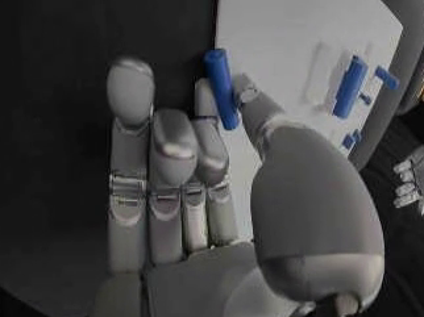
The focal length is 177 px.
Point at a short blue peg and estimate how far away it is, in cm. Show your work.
Position in the image: (220, 87)
Opposite edges: (213, 49), (230, 130)
Size in pixels = sqrt((230 - 213)^2 + (130 - 49)^2) = 83 px
Real size ≈ 5.8 cm
Depth = focal length * real size / size in pixels = 177 * 5.8 / 83 = 12.4 cm
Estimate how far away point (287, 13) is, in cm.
12.3
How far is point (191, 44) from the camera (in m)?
0.108
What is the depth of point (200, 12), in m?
0.099
